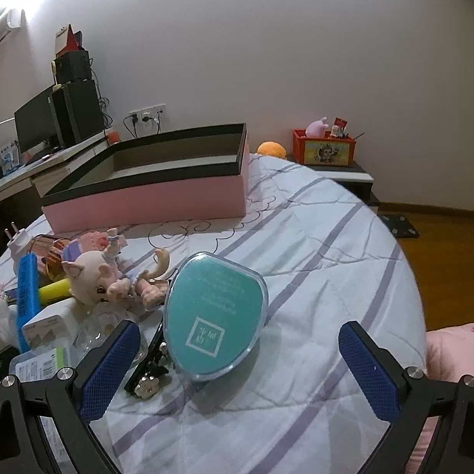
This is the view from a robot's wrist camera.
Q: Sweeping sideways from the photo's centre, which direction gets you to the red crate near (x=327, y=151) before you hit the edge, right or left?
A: Right.
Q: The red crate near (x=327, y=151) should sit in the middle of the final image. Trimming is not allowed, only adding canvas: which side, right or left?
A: Right.
